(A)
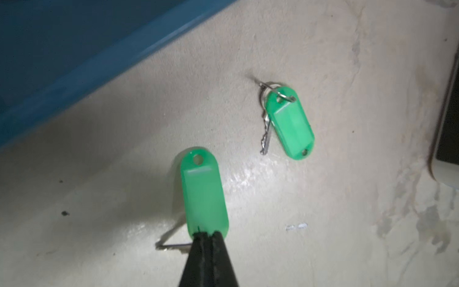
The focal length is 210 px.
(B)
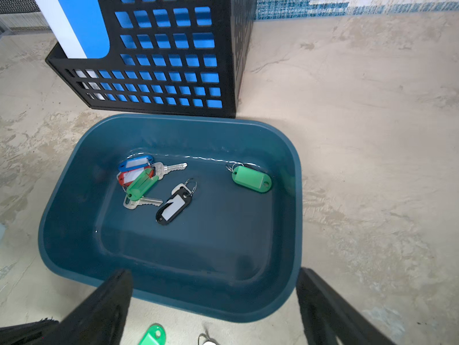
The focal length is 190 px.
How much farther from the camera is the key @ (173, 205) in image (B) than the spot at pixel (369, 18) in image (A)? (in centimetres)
9.8 cm

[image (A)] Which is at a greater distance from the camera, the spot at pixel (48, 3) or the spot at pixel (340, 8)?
the spot at pixel (340, 8)

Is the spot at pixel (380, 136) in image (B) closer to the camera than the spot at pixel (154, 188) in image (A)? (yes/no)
no

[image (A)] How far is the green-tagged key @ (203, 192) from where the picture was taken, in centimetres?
approx. 10.8 cm

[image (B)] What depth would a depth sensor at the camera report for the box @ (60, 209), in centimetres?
approx. 19.3 cm

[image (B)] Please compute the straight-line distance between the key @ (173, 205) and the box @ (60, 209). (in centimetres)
approx. 12.0 cm

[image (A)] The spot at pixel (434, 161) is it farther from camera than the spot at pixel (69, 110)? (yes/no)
yes

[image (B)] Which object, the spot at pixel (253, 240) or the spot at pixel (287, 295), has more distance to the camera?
the spot at pixel (253, 240)

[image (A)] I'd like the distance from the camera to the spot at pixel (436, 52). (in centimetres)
approx. 16.3 cm

